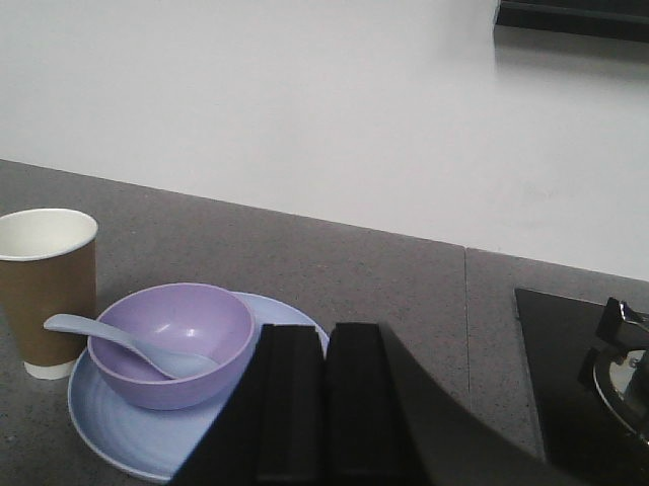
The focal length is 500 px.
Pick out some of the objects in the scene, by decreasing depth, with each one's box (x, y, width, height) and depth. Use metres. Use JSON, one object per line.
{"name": "black stove", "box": [516, 289, 133, 197], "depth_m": 0.527}
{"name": "purple bowl", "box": [88, 282, 168, 128], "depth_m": 0.485}
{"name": "light blue spoon", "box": [44, 314, 174, 65], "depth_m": 0.450}
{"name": "brown paper cup", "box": [0, 209, 97, 171], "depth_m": 0.386}
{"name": "light blue plate", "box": [68, 293, 261, 191], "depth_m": 0.386}

